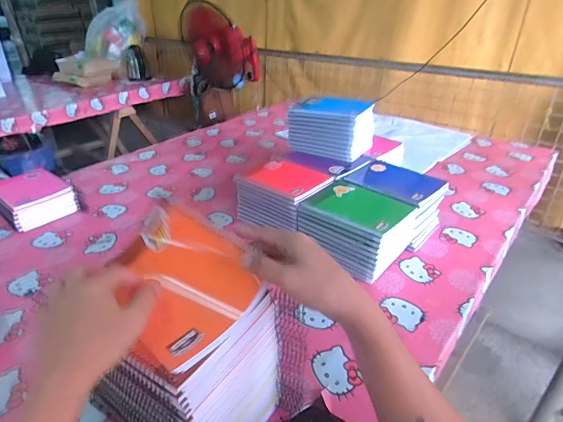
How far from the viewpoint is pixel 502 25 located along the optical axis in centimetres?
158.8

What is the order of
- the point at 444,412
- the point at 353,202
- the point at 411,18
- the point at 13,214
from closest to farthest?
the point at 444,412, the point at 353,202, the point at 13,214, the point at 411,18

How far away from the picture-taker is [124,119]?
8.373 ft

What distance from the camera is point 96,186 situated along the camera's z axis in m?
1.180

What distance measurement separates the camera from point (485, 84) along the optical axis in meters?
1.536

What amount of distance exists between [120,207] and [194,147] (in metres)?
0.500

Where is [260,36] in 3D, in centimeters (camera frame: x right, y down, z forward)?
(-13.5, -112.4, 242.5)

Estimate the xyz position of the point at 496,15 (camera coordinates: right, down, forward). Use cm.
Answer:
(89.6, -81.4, 157.9)

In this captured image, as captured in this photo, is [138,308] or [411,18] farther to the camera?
[411,18]

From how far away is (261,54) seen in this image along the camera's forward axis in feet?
7.184

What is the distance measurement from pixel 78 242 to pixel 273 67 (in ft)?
5.344

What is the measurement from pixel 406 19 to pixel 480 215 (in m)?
1.164

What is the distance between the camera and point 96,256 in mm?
881

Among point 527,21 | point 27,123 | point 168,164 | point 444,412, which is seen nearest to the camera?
point 444,412

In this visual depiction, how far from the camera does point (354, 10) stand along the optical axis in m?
1.939

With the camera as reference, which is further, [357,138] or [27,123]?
[27,123]

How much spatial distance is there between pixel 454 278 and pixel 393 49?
1439mm

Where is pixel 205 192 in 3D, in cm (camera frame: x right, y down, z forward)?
(-23.3, -5.7, 114.5)

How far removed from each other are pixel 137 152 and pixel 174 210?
484 millimetres

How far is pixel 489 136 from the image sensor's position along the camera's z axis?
1.693 metres

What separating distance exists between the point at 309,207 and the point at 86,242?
558mm

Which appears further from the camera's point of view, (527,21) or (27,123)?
(27,123)

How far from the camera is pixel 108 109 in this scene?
2322mm
